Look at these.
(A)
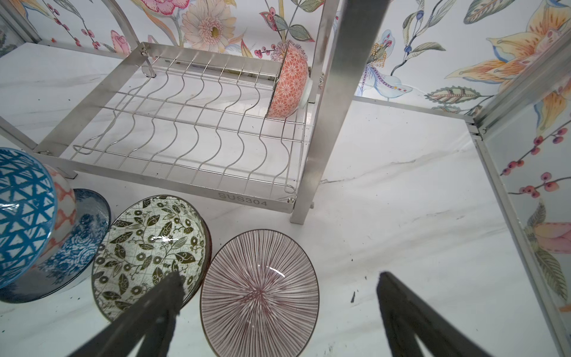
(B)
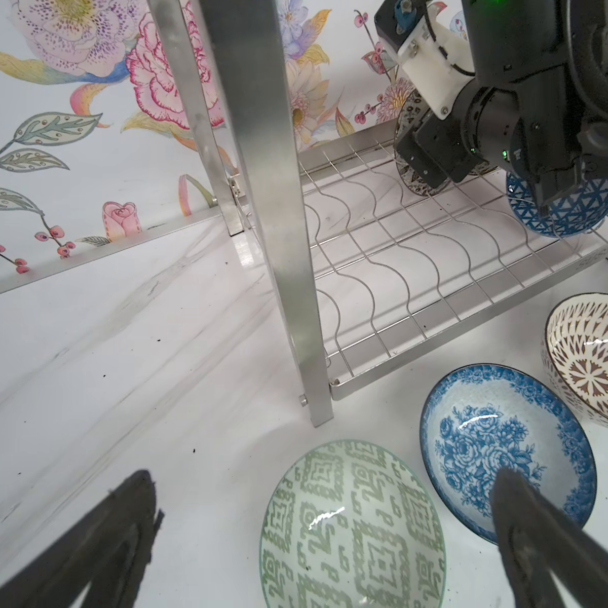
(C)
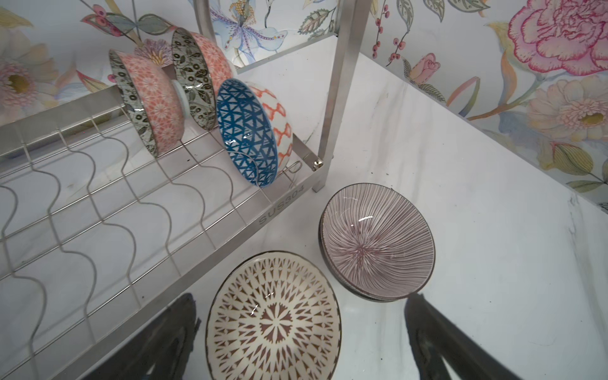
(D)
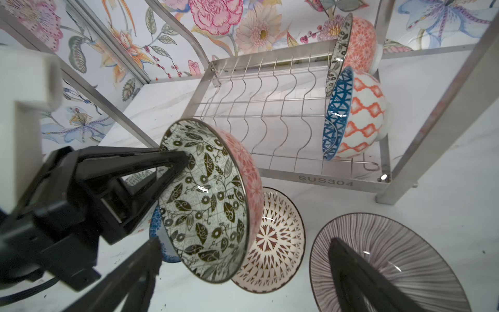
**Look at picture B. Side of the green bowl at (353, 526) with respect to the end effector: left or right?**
right

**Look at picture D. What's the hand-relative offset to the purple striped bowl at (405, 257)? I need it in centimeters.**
right: 16.1 cm; down: 8.0 cm; forward: 4.4 cm

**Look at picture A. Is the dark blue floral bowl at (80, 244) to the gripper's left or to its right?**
left

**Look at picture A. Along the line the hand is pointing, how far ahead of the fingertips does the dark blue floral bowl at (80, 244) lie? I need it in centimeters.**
13.9 cm

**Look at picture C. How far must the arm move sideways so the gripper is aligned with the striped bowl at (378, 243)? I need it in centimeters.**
right: 9.5 cm

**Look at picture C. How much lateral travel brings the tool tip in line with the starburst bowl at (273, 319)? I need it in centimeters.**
left: 2.7 cm

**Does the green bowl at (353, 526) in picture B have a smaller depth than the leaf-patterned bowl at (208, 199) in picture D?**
no

